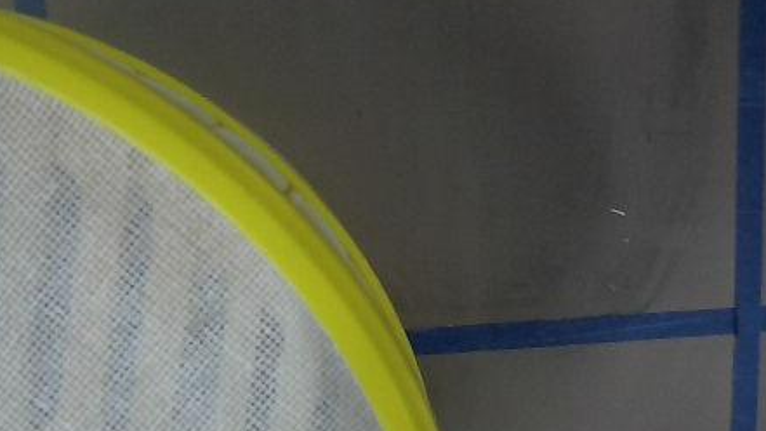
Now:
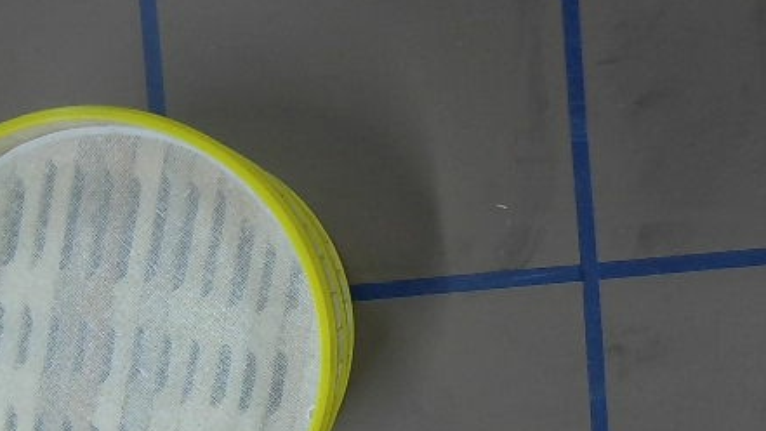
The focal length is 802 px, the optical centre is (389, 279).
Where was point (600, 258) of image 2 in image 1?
[765, 298]
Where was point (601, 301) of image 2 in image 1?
[761, 365]
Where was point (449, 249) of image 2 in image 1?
[527, 278]
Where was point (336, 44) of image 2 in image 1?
out of view
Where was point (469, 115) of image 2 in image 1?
[576, 55]
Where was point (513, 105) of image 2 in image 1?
[649, 40]
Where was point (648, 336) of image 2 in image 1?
out of view
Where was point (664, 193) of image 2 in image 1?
out of view
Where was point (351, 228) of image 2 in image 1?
[368, 240]
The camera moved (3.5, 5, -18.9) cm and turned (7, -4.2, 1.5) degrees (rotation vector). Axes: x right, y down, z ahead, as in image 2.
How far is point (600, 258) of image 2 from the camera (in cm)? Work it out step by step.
Match in image 1: (765, 298)
Lens distortion: small
With the camera's turn undone = (765, 298) rotated by (-7, 4.2, -1.5) degrees = (845, 388)
Parallax in x = 845 - 600 = 245 px
Pixels from centre = 845 - 389 = 456 px
Depth = (focal length * move right - pixels from centre * move ahead) / parallax = (802 * 3.5 - 456 * (-18.9)) / 245 = (2807 - (-8618.4)) / 245 = 11425.4 / 245 = 46.6 cm
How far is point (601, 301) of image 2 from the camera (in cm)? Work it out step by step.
Match in image 1: (761, 365)
Lens distortion: small
With the camera's turn undone = (761, 365) rotated by (-7, 4.2, -1.5) degrees = (847, 460)
Parallax in x = 847 - 601 = 246 px
Pixels from centre = 847 - 389 = 458 px
Depth = (focal length * move right - pixels from centre * move ahead) / parallax = (802 * 3.5 - 458 * (-18.9)) / 246 = (2807 - (-8656.2)) / 246 = 11463.2 / 246 = 46.6 cm
